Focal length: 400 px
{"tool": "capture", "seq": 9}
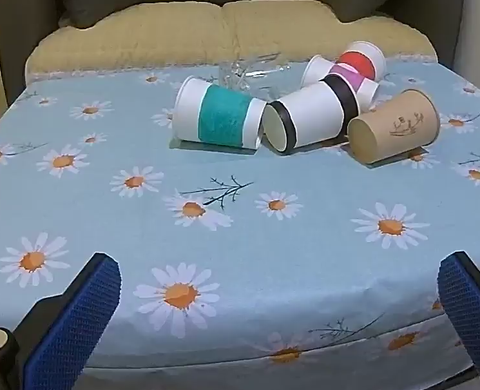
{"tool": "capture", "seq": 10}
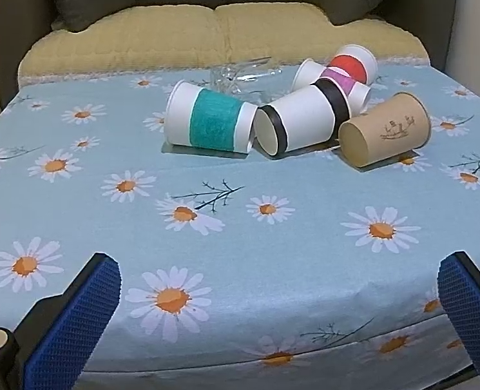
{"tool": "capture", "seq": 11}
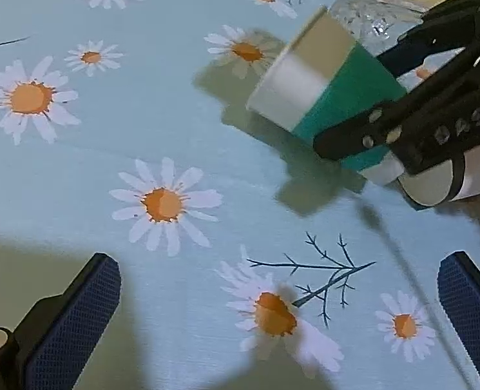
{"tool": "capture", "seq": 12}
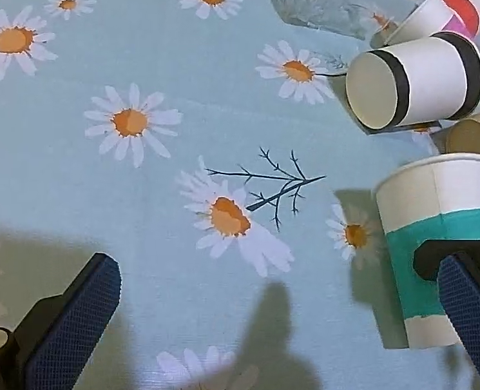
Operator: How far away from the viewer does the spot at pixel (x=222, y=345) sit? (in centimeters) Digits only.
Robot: 17
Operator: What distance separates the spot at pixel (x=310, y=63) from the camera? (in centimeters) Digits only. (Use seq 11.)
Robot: 20
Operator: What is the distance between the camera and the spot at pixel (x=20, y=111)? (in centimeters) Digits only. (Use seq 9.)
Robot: 53
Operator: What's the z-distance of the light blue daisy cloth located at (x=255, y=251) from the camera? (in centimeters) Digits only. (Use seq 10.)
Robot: 31
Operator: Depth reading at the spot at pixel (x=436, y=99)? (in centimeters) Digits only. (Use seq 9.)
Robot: 55
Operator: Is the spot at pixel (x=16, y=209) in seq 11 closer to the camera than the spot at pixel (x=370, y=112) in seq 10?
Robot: Yes.
